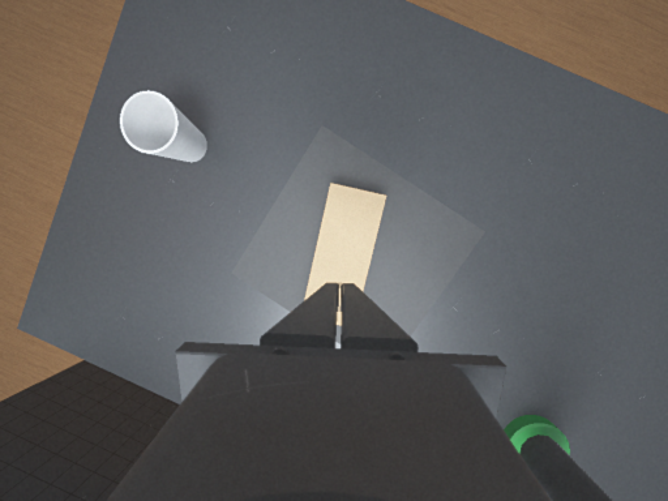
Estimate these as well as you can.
- the cup seen at 157,128 depth estimate (centimeters): 35.3
- the box seen at 346,239 depth from viewpoint (centimeters): 35.9
- the point at 39,142 range from camera (centimeters): 103.3
- est. distance the box seen at 346,239 to the cup seen at 157,128 (centimeters): 30.5
- the point at 8,345 distance from viewpoint (centimeters): 111.4
- farther one between the point at 617,81 and the point at 189,168: point at 617,81
- the point at 461,67/the point at 17,253 farther from lens: point at 17,253
